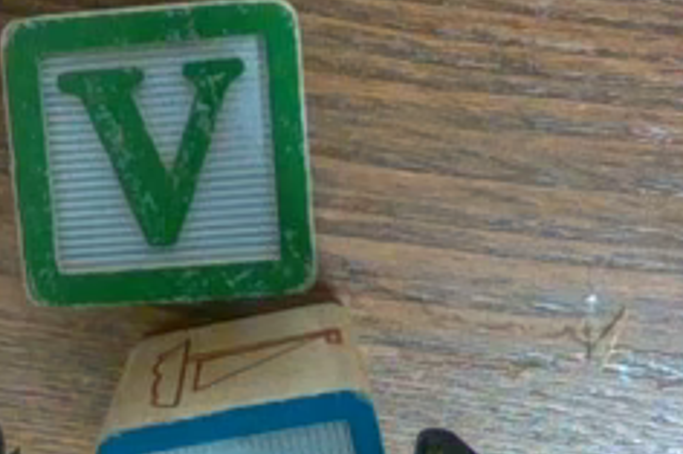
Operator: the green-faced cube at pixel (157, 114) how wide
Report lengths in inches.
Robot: 1.1 inches
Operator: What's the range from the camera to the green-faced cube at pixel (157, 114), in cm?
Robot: 9.3 centimeters
